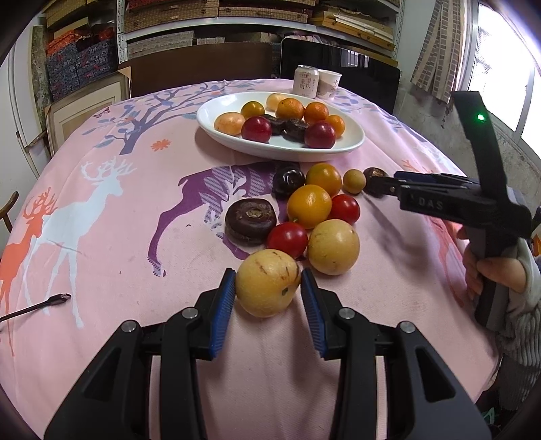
I'd like to know the distance between the point at [254, 196] and the point at [393, 96].
(A) 49.0 centimeters
(B) 73.7 centimeters
(C) 166.9 centimeters
(D) 110.9 centimeters
C

what's the real distance the point at [241, 124] to the point at [256, 322]
(A) 52.1 centimeters
(B) 4.9 centimeters
(C) 23.7 centimeters
(D) 10.8 centimeters
C

Which one is deeper in the image, the point at [256, 322] or the point at [295, 239]?
(A) the point at [256, 322]
(B) the point at [295, 239]
B

Compute the depth of the point at [241, 124] in camera coordinates.
(A) 25.6 centimeters
(B) 12.5 centimeters
(C) 17.9 centimeters
(D) 8.7 centimeters
A

Under 46 centimeters from the camera, the point at [254, 196]?
(A) No
(B) Yes
B

What's the camera-distance offset of the point at [316, 172] beyond the point at [251, 276]?
(A) 15.1 centimeters
(B) 27.5 centimeters
(C) 8.3 centimeters
C

Give me the range from the camera to the point at [393, 96].
(A) 252.4 centimeters
(B) 116.3 centimeters
B

